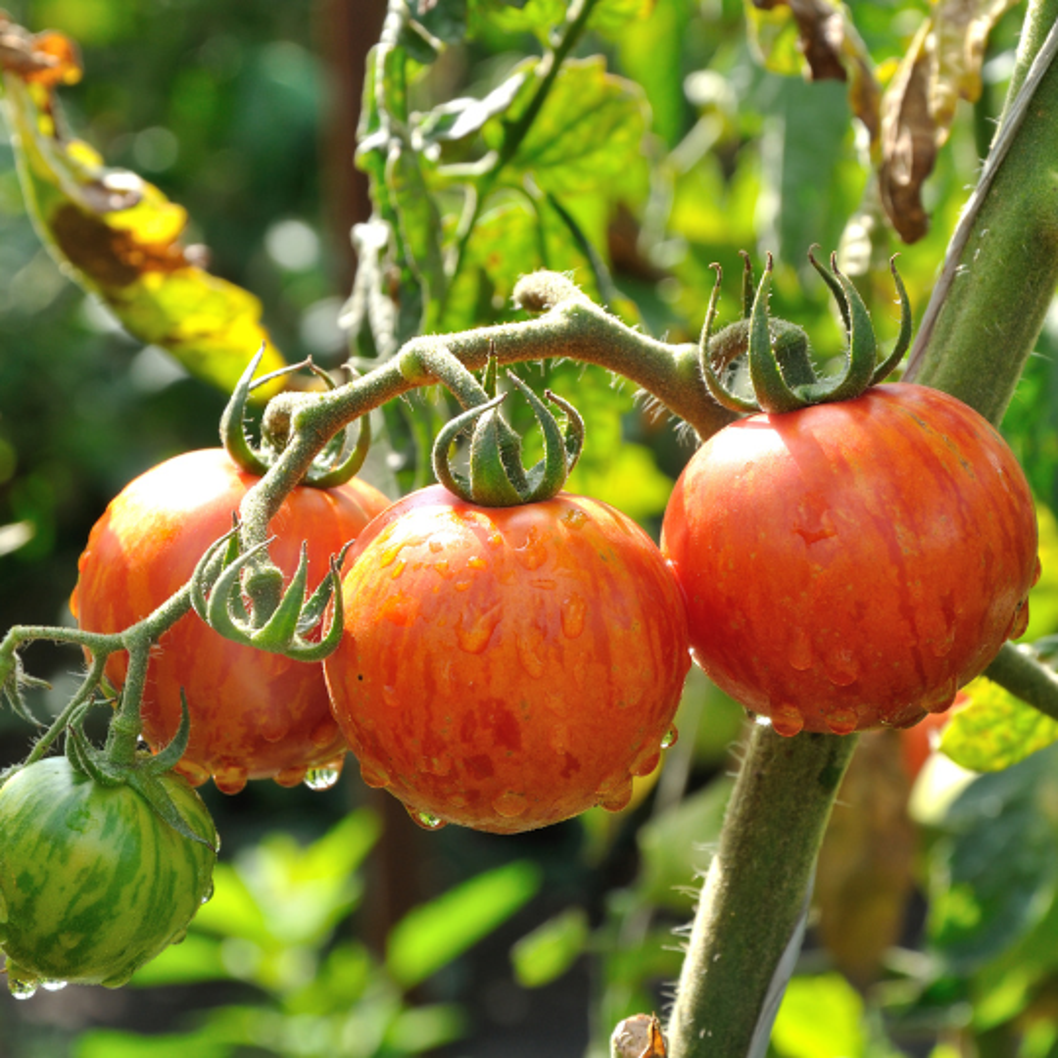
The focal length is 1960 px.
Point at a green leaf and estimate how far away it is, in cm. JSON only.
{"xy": [584, 136], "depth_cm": 36.6}
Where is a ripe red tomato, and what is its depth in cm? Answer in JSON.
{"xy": [851, 557], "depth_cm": 24.6}
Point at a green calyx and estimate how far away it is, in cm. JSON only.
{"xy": [794, 349], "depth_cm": 26.5}
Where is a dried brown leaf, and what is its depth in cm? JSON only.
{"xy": [866, 859], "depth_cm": 45.4}
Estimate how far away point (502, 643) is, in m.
0.24
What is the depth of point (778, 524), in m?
0.25
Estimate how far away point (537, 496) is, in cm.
25.5
